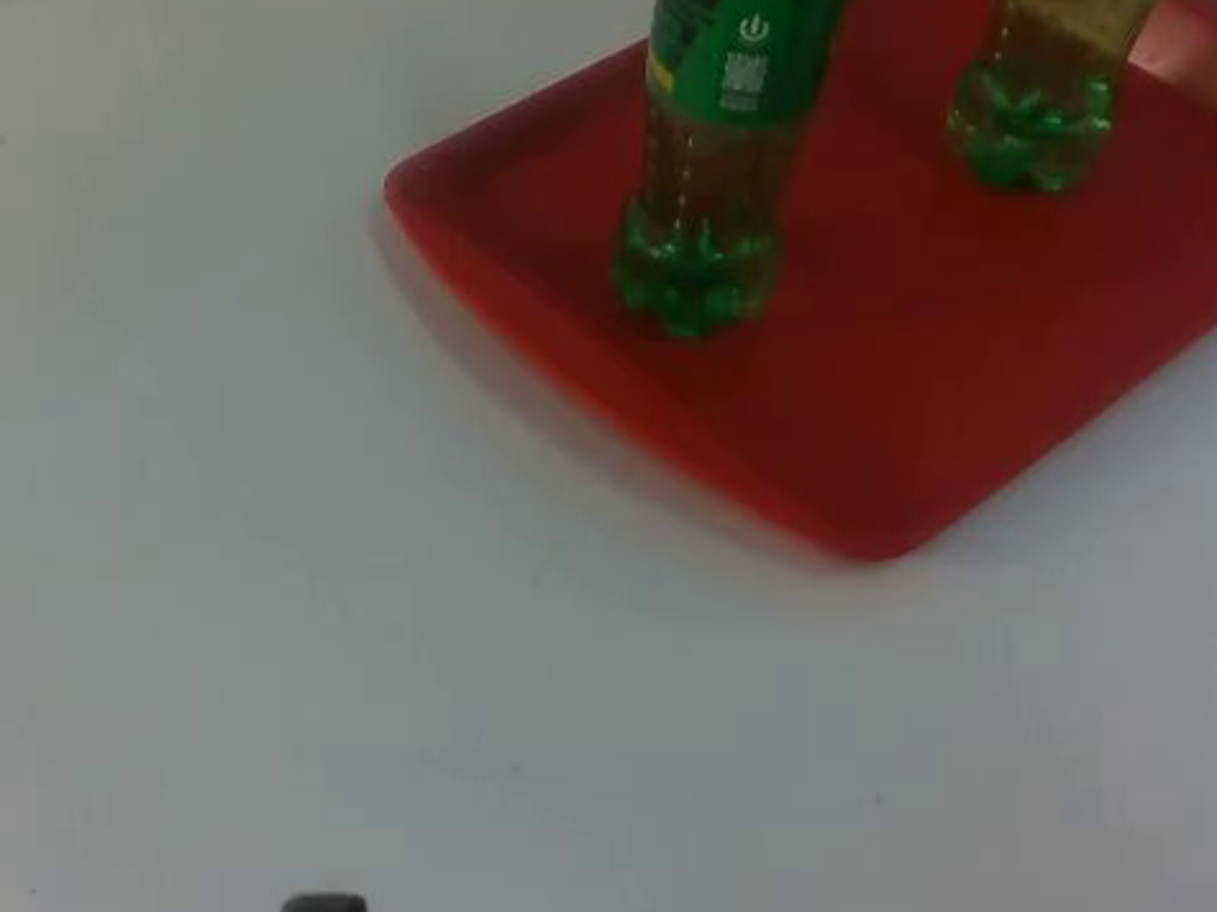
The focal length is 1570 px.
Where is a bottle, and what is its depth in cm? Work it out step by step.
Position in the image: (749, 3)
Edges: (649, 106), (797, 136)
Size in the image = sqrt((797 - 649)^2 + (136 - 106)^2) = 151 px
Actual size: about 4.9 cm
Distance from the camera = focal length * actual size / size in the image = 1570 * 4.9 / 151 = 50.9 cm
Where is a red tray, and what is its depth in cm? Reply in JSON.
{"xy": [949, 324], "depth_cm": 58.6}
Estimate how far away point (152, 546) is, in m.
0.512
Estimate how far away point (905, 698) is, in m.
0.481
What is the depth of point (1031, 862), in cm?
44.6
